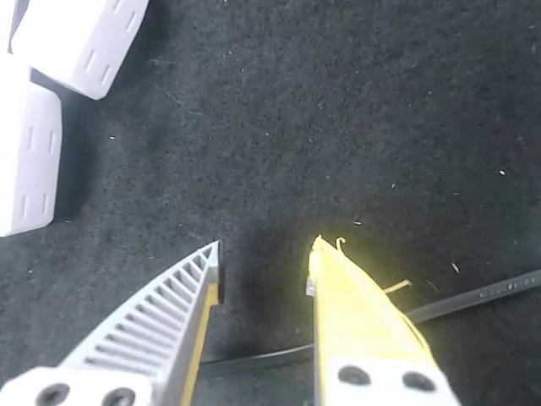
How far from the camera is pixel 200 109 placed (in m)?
0.148

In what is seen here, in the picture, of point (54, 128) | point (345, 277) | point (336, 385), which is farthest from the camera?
point (54, 128)

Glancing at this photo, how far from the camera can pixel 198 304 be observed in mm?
98

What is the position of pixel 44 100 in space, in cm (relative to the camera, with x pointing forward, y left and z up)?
(12.9, 7.2, 3.2)

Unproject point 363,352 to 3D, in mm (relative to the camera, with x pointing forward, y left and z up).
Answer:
(79, -21, -32)

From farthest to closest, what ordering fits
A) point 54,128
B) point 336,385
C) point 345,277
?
1. point 54,128
2. point 345,277
3. point 336,385

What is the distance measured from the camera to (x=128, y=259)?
0.473 ft

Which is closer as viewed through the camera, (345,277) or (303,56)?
(345,277)

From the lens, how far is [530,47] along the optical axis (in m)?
0.141

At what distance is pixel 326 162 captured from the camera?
143mm

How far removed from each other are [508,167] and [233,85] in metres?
0.105

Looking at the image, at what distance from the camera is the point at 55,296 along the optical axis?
0.474 feet

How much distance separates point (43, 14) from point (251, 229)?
0.100 meters

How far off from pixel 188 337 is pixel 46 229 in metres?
0.088

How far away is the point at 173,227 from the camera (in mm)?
144

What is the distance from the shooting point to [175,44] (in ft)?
0.494

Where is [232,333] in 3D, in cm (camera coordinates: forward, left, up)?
(14.0, 1.0, -5.0)

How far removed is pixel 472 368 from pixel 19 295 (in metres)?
0.166

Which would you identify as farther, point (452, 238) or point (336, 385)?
point (452, 238)

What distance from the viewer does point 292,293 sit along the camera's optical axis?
0.140 meters

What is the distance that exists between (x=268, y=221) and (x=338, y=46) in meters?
0.071

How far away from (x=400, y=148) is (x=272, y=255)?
61 millimetres

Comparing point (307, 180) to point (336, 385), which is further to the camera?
point (307, 180)
